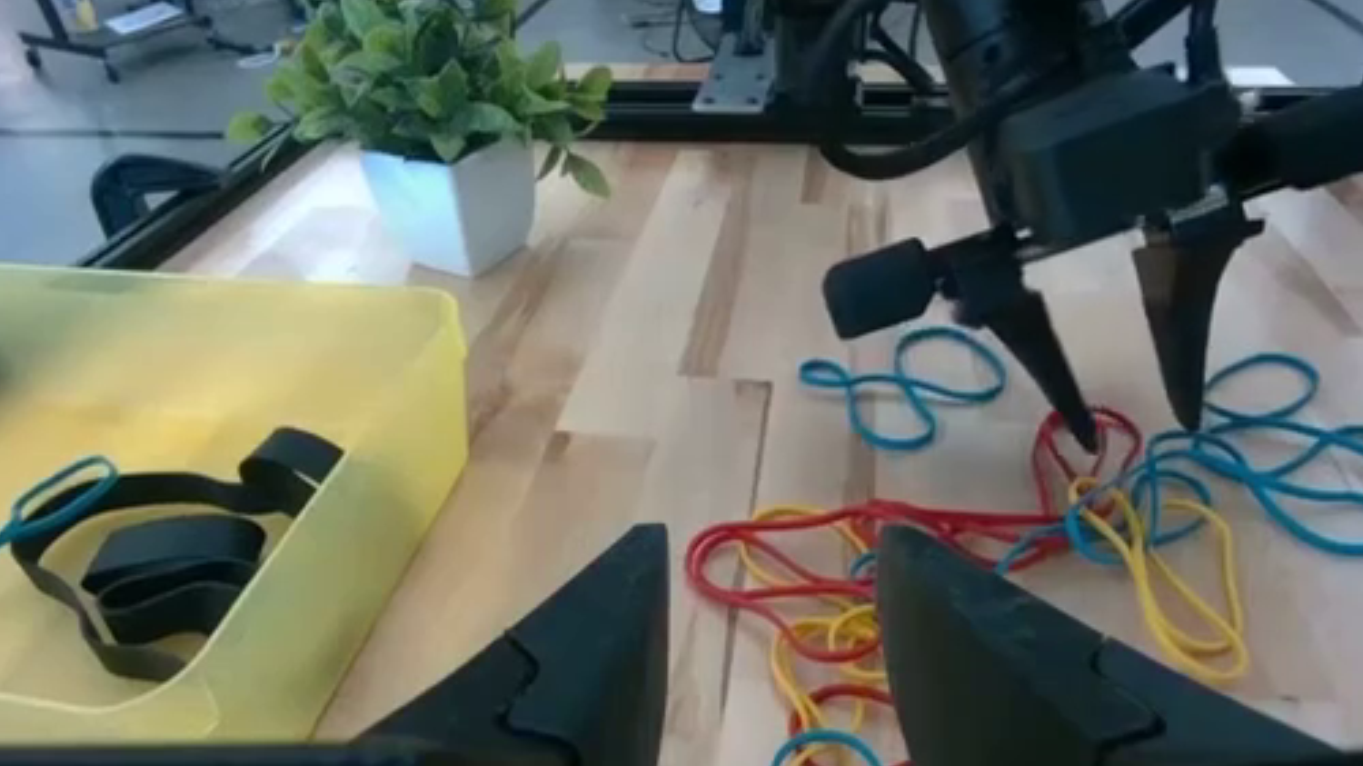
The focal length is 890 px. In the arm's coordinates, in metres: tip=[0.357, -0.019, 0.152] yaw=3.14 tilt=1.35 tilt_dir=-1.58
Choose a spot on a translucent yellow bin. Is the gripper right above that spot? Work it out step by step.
Translucent yellow bin: at (6, 372)
Going straight down, the gripper lands: below the picture
Gap right in the picture ≈ -0.317 m
Gap up in the picture ≈ 0.256 m
Picture right, in the arm's axes = (cos(yaw), sin(yaw)) = (cos(3.14), sin(3.14)) = (-1.000, 0.002)
Picture up, in the arm's axes = (-sin(yaw), cos(yaw)) = (-0.002, -1.000)
Move = gap right × picture right + gap up × picture up = -0.317 × (-1.000, 0.002) + 0.256 × (-0.002, -1.000) = (0.316, -0.257) m
New position = tip + move = (0.357, -0.019) + (0.316, -0.257) = (0.673, -0.276) m
Length of the move = √(0.316² + (-0.257)²) = 0.407 m
Lined up (within 0.02 m)? 0.407 ≥ 0.02, so no
